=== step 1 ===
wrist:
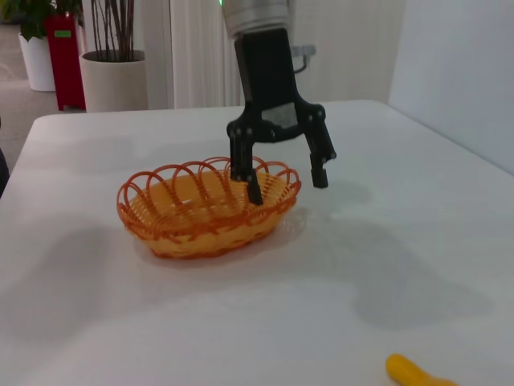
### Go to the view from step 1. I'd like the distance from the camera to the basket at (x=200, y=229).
15.9 inches

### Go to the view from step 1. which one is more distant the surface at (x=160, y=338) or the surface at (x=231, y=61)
The surface at (x=231, y=61)

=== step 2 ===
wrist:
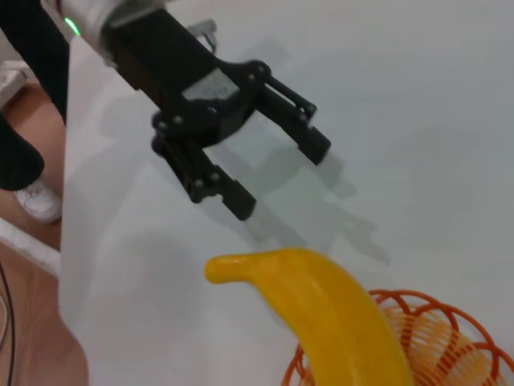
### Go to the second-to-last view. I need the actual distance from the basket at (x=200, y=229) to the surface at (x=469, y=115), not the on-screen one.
19.0 inches

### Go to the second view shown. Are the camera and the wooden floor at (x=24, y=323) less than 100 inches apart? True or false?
True

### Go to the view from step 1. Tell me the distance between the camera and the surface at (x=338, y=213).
20.5 inches

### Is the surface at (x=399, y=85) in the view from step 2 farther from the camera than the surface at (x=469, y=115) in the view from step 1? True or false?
False

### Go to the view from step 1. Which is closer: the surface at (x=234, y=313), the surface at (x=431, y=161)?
The surface at (x=234, y=313)

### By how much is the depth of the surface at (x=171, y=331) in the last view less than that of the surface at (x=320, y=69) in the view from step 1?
36.9 inches

